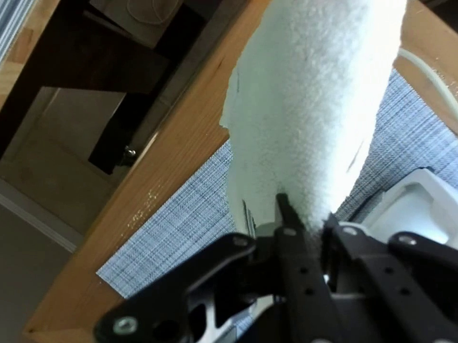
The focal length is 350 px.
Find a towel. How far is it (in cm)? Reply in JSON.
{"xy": [303, 109], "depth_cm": 16.4}
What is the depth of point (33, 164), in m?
1.118
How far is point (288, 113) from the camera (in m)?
0.169
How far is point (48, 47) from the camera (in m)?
0.374
